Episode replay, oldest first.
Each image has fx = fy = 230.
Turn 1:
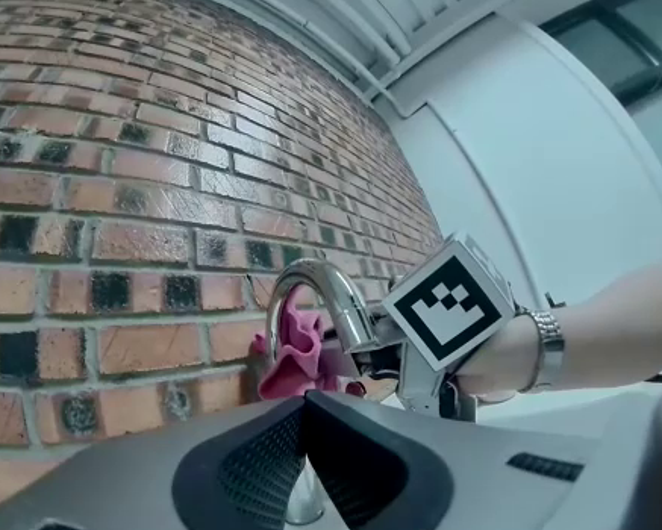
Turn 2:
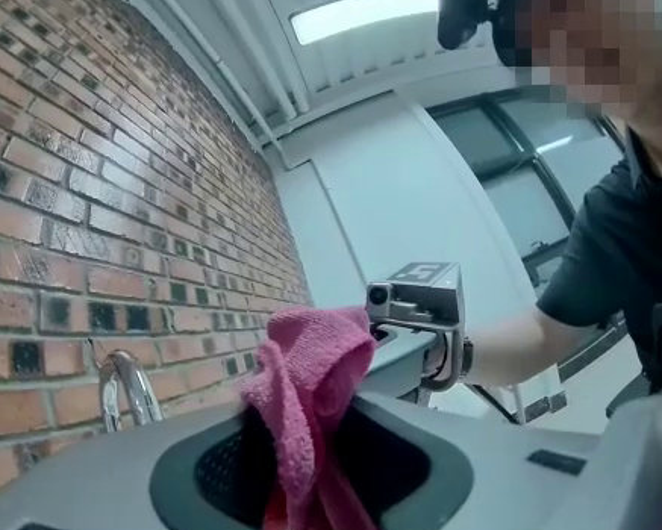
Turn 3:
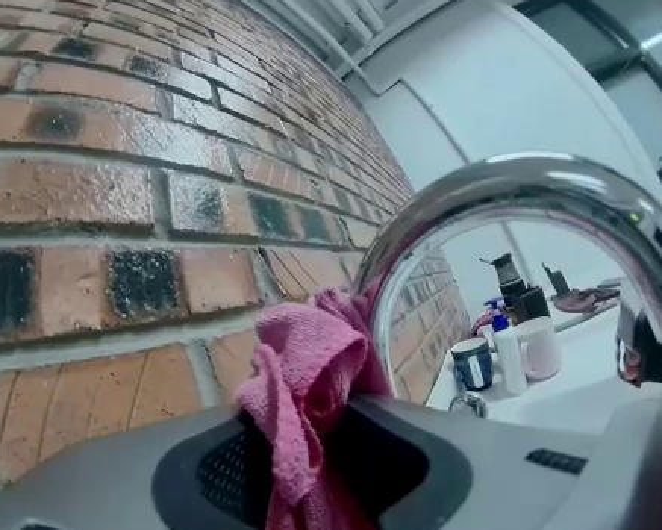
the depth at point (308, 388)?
3.1 in.

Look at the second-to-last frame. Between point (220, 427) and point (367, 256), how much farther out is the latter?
59.0 in.

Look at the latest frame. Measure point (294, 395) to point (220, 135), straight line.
9.6 in.

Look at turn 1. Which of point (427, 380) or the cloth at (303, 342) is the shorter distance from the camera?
Point (427, 380).

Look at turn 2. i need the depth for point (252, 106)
52.7 in.

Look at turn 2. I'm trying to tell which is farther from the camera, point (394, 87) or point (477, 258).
Point (394, 87).

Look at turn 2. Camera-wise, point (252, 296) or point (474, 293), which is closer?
Point (252, 296).

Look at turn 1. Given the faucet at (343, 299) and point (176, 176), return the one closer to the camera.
The faucet at (343, 299).

